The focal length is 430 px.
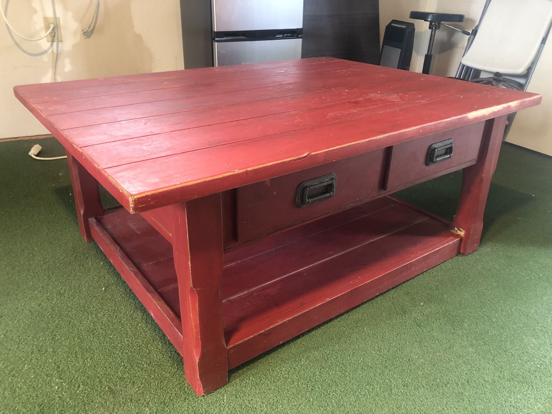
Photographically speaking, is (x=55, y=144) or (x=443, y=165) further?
(x=55, y=144)

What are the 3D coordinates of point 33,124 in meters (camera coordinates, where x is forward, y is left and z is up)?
(2.54, 1.45, 0.49)

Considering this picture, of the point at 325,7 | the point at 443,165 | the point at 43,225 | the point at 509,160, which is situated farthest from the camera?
the point at 325,7

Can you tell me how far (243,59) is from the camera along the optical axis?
8.26 ft

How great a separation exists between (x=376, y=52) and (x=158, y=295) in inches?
116

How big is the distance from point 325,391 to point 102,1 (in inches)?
95.3

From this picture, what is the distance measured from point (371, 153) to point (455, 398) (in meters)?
0.61

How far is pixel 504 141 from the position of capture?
2750mm

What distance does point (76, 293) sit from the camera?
129cm

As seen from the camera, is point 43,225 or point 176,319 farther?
point 43,225

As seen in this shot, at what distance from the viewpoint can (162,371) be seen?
3.40ft

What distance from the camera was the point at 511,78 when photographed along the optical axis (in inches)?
96.6

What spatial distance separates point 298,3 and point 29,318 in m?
2.24

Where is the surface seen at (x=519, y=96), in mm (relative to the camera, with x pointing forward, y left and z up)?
(1295, -740, 336)

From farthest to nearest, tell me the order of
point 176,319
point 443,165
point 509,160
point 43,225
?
point 509,160
point 43,225
point 443,165
point 176,319

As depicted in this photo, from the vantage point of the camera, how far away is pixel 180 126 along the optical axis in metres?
0.97

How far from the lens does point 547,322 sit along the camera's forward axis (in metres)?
1.25

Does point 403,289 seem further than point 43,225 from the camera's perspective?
No

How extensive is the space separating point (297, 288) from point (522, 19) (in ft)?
7.24

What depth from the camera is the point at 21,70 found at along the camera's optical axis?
2.38 metres

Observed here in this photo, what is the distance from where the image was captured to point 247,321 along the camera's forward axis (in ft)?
3.51

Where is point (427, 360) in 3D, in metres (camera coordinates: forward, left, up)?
(1.10, -0.39, -0.39)

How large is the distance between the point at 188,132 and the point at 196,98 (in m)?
0.33
